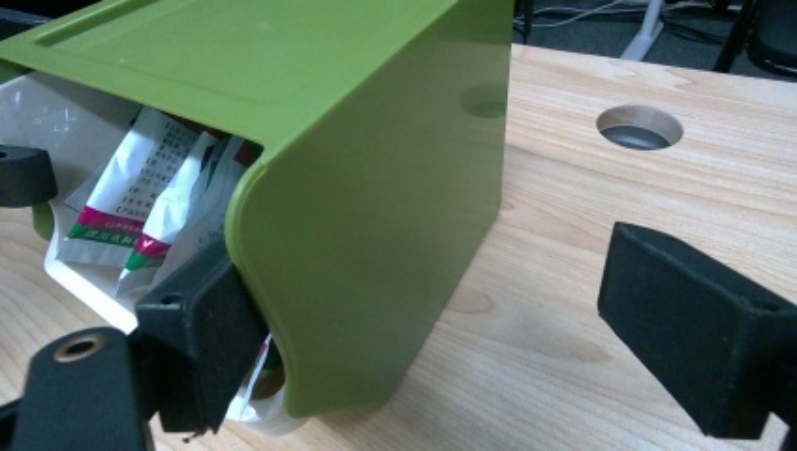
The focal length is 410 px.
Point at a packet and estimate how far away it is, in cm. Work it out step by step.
Position in the image: (168, 217)
Edge pixels: (153, 207), (185, 223)
Size in pixels = √((185 − 153)² + (223 − 207)²) = 36 px
Actual size ≈ 1.3 cm
Depth = focal length × actual size / size in pixels = 410 × 1.3 / 36 = 14.8 cm
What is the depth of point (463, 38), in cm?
12.1
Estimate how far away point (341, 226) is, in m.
0.10
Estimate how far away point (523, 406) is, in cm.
15.9
